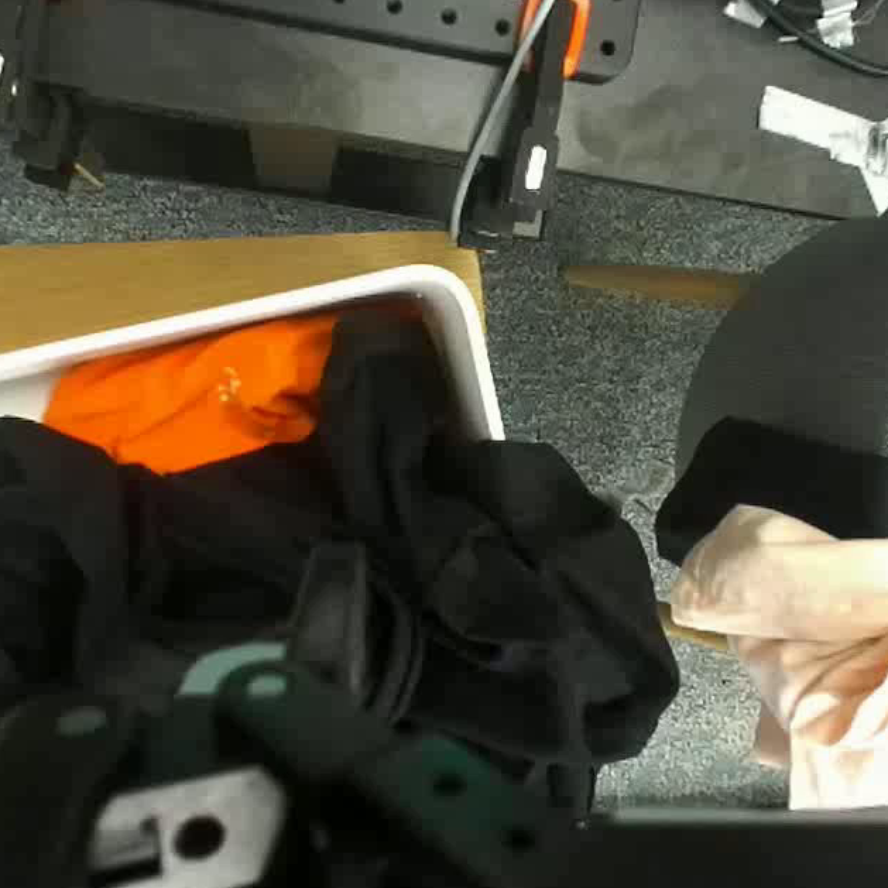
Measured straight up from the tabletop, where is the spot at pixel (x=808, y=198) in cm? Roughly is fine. 0 cm.
